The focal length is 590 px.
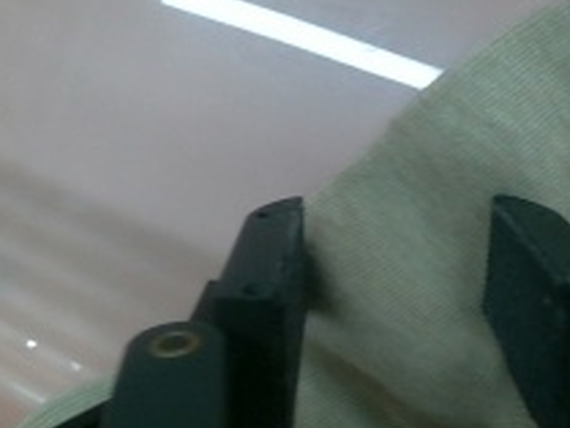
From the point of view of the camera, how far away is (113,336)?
0.447 feet

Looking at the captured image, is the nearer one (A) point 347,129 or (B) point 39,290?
(A) point 347,129

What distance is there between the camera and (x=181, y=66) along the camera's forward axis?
0.13 m

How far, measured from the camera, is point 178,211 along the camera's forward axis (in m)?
0.13

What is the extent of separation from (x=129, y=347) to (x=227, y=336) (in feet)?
0.04

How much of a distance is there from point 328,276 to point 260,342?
0.094 ft

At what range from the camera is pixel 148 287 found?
0.13 meters

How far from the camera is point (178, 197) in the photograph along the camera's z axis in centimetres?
13.1

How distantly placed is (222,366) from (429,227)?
0.04 m

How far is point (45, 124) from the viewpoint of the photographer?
14.1 centimetres

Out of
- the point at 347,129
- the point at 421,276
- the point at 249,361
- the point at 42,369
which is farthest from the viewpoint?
the point at 42,369

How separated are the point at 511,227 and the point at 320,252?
0.03m

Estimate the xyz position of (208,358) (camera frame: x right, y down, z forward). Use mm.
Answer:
(-9, 17, 69)

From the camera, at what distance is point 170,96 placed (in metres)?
0.13

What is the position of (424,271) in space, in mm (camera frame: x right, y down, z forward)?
(23, 10, 97)

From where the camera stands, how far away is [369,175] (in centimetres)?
9.8

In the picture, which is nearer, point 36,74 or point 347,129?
point 347,129

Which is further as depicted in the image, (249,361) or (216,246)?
(216,246)

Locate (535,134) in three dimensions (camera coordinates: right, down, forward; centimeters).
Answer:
(4.0, -1.2, 8.9)

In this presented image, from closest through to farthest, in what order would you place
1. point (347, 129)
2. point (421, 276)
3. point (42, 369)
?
point (421, 276)
point (347, 129)
point (42, 369)

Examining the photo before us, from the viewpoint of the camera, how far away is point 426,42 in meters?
0.11

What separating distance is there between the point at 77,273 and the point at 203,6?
0.215 ft
